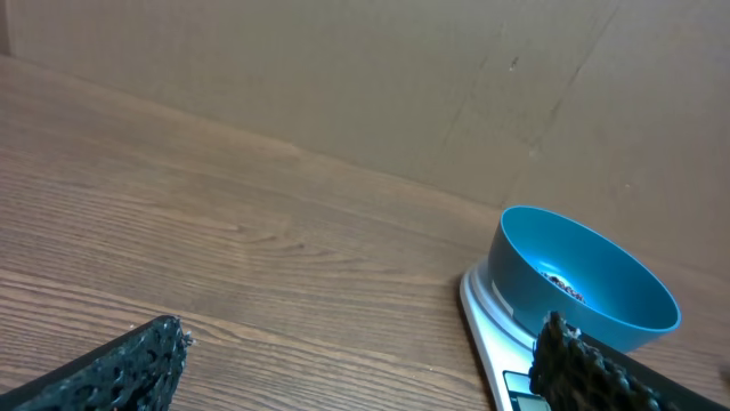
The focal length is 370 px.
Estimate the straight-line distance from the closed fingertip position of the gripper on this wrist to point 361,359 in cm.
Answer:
21.9

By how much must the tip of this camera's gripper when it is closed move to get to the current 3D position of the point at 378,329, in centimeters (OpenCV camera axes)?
(1.2, 7.5, 23.3)

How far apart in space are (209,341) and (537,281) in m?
0.256

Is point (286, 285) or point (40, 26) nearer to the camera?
point (286, 285)

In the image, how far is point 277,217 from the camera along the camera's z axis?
0.420 m

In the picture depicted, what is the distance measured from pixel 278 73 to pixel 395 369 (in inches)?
17.47

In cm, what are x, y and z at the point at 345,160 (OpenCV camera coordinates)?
(-3.5, -7.7, 61.8)

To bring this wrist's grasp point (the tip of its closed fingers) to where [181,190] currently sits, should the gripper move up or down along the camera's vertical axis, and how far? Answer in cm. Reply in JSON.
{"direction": "up", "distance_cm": 5.2}

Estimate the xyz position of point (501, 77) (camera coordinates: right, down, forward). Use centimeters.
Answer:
(20.5, -19.7, 55.9)

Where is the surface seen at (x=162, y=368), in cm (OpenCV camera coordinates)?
(-4.8, 3.8, 8.6)

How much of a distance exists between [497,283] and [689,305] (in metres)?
0.466

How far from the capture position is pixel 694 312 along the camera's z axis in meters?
0.566

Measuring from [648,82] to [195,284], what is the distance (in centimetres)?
68.3

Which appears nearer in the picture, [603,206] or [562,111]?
[562,111]

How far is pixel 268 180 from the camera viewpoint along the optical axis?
18.85 inches

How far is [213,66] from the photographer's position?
0.545m

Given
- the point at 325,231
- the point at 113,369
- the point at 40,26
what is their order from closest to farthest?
the point at 113,369 → the point at 325,231 → the point at 40,26

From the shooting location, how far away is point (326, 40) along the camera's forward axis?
530 millimetres

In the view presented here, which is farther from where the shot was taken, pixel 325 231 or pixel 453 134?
pixel 453 134

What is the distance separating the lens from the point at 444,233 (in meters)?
0.514

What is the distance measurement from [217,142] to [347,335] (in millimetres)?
350

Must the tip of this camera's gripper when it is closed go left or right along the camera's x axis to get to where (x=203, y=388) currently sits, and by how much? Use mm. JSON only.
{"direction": "left", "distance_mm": 104}

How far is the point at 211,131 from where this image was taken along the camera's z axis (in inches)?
21.28

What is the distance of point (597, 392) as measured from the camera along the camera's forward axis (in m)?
0.073

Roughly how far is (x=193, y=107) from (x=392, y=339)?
47.0cm

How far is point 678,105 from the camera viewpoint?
584 millimetres

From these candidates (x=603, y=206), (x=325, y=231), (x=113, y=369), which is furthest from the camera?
(x=603, y=206)
